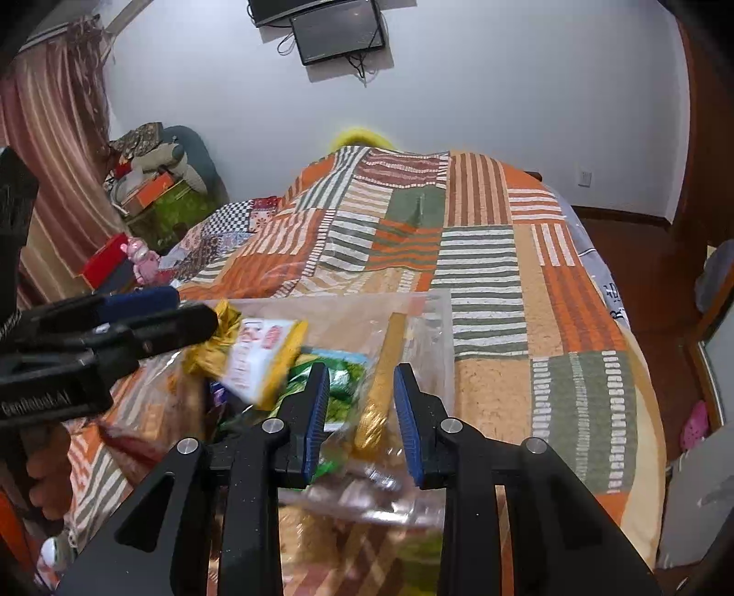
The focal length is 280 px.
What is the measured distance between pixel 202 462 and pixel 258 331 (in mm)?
129

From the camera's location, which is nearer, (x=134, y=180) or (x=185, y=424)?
(x=185, y=424)

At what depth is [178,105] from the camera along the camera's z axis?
1.146m

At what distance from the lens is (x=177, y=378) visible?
186 mm

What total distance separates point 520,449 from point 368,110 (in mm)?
1465

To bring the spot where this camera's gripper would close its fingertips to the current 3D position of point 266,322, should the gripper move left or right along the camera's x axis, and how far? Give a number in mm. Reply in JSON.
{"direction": "left", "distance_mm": 65}

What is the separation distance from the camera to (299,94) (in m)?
1.116

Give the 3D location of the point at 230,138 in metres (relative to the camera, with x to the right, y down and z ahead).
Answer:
(-0.742, -0.960, 1.318)

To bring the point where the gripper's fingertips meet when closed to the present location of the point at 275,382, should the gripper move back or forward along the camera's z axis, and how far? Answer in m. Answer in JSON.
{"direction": "forward", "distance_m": 0.039}

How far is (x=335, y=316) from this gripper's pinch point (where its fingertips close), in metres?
0.095

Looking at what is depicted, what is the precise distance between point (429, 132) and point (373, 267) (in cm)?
111.7

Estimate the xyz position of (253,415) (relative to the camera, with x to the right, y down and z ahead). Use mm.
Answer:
(-70, 73, 168)

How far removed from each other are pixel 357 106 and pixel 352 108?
3.1cm

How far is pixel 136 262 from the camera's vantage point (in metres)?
0.832

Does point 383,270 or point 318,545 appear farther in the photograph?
point 383,270

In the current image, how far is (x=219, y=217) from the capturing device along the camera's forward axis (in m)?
0.958

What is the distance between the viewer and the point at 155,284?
87.2 centimetres

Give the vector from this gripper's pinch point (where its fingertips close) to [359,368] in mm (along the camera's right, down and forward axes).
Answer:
(0, 3, 45)

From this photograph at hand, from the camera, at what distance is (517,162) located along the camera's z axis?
1.174 m

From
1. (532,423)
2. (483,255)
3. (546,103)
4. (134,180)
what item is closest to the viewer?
(532,423)

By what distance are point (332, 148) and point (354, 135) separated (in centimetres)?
13.8

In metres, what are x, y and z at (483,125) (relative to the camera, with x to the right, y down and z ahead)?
(0.605, -0.871, 1.082)

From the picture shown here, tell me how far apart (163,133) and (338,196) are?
1.637 meters

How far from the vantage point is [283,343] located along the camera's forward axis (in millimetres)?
183

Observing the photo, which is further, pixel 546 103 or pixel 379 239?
pixel 546 103

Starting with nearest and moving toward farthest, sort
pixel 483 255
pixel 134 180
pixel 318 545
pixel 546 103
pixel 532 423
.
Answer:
pixel 318 545 < pixel 532 423 < pixel 483 255 < pixel 546 103 < pixel 134 180

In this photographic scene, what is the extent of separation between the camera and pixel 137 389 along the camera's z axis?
27.2cm
